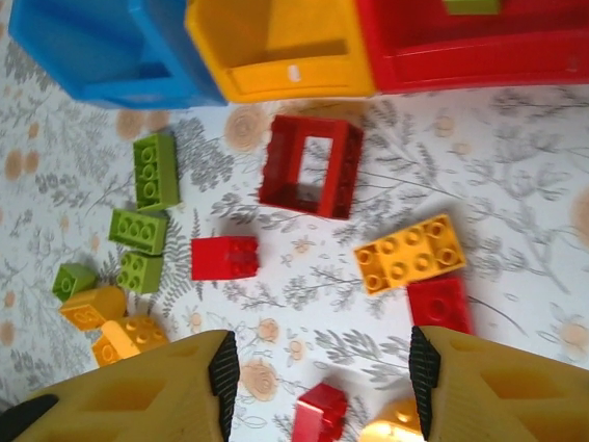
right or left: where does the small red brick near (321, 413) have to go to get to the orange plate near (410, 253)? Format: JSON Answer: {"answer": "right"}
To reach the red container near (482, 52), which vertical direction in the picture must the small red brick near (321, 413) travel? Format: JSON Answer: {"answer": "up"}
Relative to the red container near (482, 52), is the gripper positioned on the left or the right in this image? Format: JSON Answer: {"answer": "left"}
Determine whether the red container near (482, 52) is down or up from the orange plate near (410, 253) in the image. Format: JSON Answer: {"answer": "up"}
